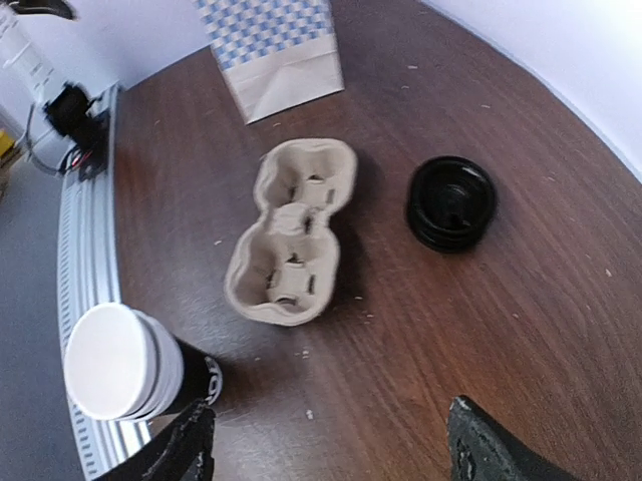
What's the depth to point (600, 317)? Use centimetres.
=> 27.5 cm
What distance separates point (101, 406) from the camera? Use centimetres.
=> 18.0 cm
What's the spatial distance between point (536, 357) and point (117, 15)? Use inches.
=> 35.8 in
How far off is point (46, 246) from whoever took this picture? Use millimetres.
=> 455 mm
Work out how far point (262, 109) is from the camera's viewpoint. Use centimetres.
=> 47.0 cm
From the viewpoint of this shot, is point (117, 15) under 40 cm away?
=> No
